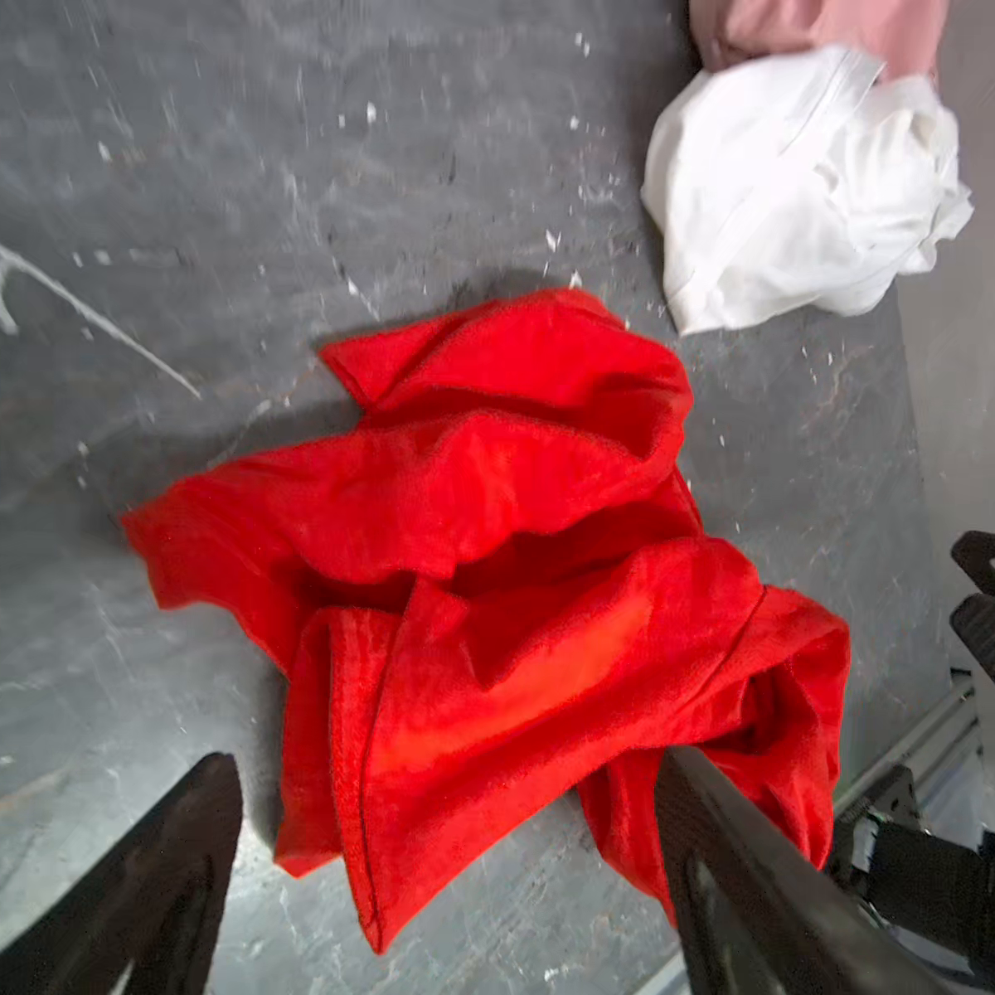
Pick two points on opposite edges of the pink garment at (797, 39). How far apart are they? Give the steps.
Physical size ≈ 17.6 cm
Edge pixels: (694, 39), (939, 39)
Size in the image = 939 - 694 = 245 px
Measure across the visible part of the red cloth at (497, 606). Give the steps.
Physical size ≈ 23.1 cm
Edge pixels: (374, 335), (618, 869)
Size in the image = √((618 - 374)² + (869 - 335)²) = 587 px
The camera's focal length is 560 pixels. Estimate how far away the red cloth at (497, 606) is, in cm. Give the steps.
Depth = focal length · physical size / size in the image = 560 · 23.1 / 587 = 22.0 cm
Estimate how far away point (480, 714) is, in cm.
17.6
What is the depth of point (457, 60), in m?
0.28
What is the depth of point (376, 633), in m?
0.17
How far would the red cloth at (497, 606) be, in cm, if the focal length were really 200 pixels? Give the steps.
Depth = focal length · physical size / size in the image = 200 · 23.1 / 587 = 7.9 cm
